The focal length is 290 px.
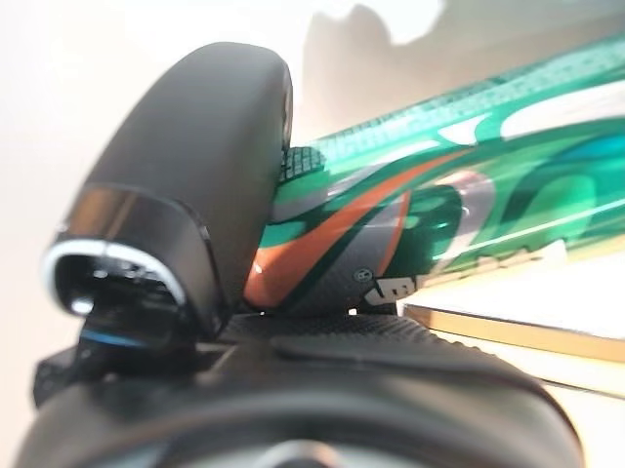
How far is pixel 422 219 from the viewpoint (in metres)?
0.075

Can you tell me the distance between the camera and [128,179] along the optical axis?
1.94 inches

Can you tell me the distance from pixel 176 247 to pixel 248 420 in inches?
1.12

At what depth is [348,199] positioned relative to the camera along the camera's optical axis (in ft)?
0.251

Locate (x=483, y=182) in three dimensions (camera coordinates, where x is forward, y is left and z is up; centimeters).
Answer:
(7.3, -4.8, 1.3)

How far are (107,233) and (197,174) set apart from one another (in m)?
0.017

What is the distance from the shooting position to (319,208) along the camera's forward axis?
0.254ft

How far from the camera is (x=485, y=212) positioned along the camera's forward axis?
7.5 cm

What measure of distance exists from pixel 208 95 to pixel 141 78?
141mm

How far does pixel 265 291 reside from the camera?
0.274 feet

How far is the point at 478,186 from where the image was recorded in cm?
7.3

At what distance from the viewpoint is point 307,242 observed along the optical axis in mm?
79

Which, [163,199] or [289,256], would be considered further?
[289,256]

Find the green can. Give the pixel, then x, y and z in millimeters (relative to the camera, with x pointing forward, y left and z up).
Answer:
(469,184), at (73, -45, 12)

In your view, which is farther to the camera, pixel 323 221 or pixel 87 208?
pixel 323 221

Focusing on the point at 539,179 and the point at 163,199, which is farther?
the point at 539,179

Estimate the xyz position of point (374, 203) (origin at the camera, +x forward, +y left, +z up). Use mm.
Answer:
(75, -22, 8)

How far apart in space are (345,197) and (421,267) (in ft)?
0.094
